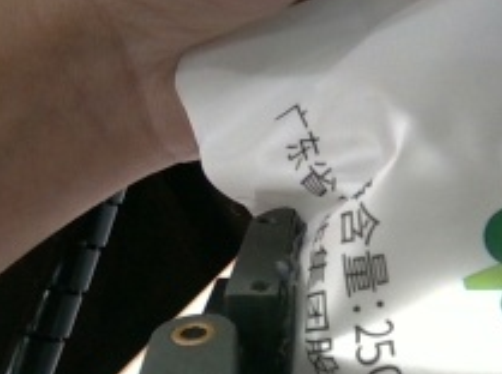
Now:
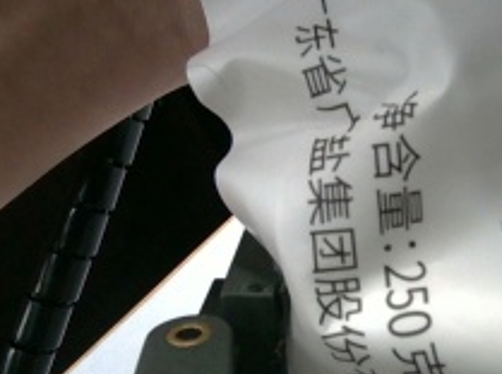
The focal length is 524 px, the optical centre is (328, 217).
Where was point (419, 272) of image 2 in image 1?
[386, 328]
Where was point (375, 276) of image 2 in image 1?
[346, 336]
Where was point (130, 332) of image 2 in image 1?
out of view
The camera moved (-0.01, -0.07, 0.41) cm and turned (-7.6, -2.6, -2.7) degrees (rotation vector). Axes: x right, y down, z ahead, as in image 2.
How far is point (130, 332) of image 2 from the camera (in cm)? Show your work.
Match in image 1: out of view, so can't triangulate
Depth by eye ≈ 40.4 cm
